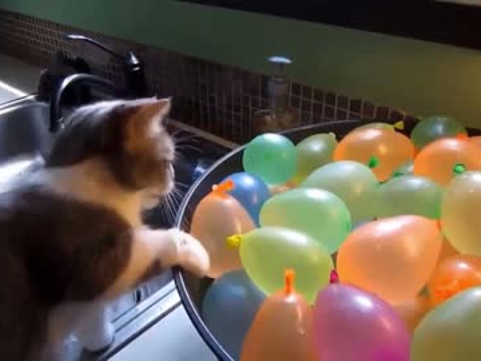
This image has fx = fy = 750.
**Question:** What's the z-distance of the blue water balloon at (249, 193) from the camera? Tell me briefly.
**Answer:** Its depth is about 69.4 centimetres.

**Question:** I want to know how far the orange water balloon at (390, 256) is from the camera. Tell me briefly.
**Answer:** 57.2 centimetres from the camera.

**Question:** Between the blue water balloon at (249, 193) and the soap dispenser at (277, 102), what's the distance? Tell me briefly.
**Answer:** Somewhere around 18.6 centimetres.

**Question:** The green water balloon at (283, 257) to the surface at (155, 28), how far? Tell me briefly.
**Answer:** That's roughly 50.5 centimetres.

**Question:** Which is farther out, the surface at (155, 28) or the green water balloon at (283, 257)? Tell me briefly.
**Answer:** The surface at (155, 28) is farther.

